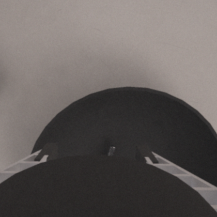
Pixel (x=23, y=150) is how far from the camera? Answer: ~24.6 cm
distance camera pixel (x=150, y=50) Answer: ~23.2 cm
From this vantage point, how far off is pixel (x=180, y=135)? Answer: ~23.0 cm
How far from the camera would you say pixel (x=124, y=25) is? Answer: ~22.6 cm
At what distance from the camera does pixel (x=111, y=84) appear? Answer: ~23.6 cm
